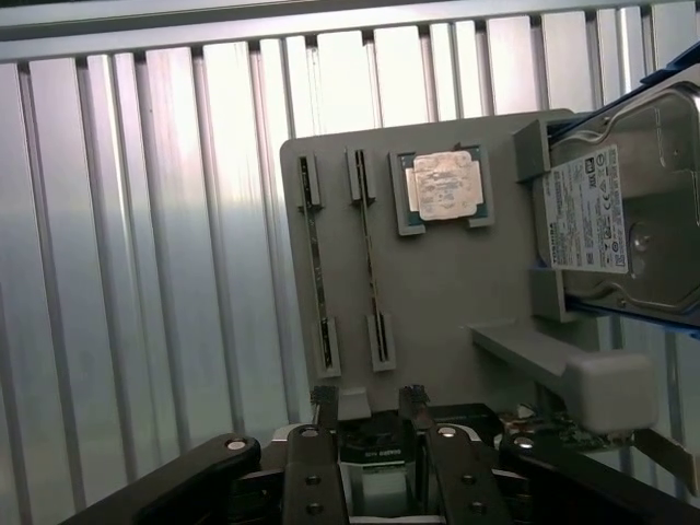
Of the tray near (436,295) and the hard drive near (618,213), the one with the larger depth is the tray.
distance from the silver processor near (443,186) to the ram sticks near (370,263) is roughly 7 centimetres
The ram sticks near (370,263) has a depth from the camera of 29 centimetres.
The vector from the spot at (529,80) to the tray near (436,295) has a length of 17 centimetres.
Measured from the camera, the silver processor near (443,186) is 28 centimetres away.
